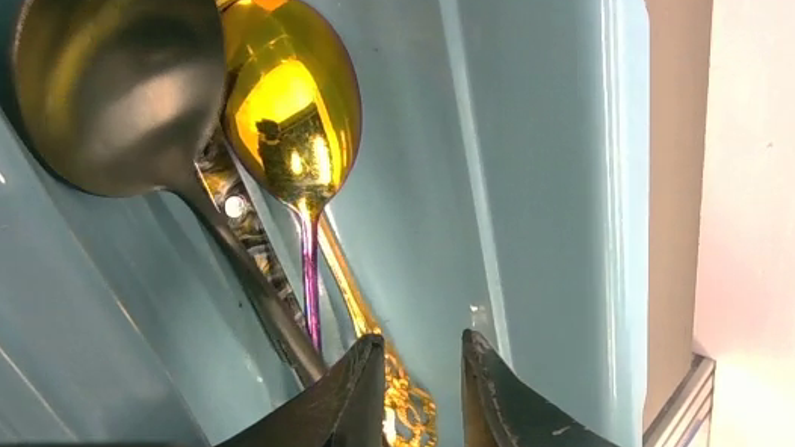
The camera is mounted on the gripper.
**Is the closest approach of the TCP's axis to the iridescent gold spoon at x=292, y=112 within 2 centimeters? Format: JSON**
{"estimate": false}

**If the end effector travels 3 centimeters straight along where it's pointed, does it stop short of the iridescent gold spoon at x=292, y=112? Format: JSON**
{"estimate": true}

